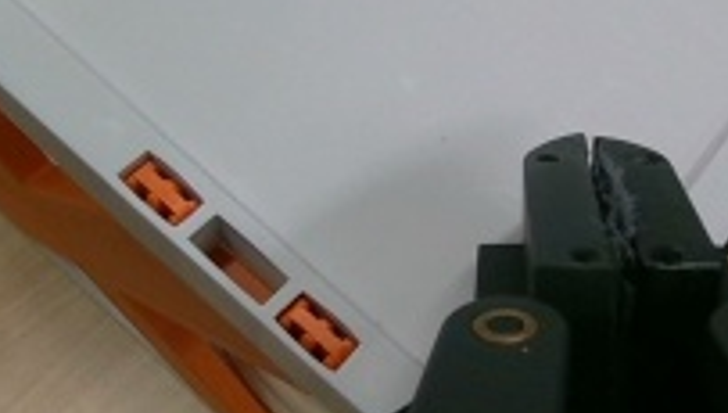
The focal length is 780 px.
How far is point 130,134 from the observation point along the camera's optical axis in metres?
0.108

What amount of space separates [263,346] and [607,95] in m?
0.068

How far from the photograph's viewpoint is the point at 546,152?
0.326 feet

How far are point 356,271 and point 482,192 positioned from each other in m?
0.022

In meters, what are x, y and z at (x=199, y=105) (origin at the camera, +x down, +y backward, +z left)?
(-0.014, -0.116, 0.022)

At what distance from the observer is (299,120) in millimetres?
117

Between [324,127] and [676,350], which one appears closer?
[676,350]

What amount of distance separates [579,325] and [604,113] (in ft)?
0.195

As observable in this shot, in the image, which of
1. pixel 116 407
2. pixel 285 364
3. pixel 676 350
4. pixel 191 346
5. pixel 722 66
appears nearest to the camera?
pixel 676 350

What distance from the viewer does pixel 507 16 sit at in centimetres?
12.9

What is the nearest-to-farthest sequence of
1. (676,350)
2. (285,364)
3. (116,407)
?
(676,350)
(285,364)
(116,407)

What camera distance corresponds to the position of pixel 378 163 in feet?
0.384

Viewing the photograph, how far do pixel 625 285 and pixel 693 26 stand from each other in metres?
0.076

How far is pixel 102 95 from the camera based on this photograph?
4.32 inches

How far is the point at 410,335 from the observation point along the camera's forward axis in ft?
0.336

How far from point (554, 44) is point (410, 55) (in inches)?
0.99

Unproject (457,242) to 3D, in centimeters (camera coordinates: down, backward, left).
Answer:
(0.5, -11.3, -1.4)

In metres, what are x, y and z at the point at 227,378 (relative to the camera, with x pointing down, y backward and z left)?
(0.046, -0.219, 0.035)

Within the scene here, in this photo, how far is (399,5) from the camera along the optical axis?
127 millimetres

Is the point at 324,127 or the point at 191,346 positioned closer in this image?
the point at 324,127

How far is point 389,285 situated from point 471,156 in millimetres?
25

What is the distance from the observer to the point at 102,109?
0.109 metres

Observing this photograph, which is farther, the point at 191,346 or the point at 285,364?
the point at 191,346
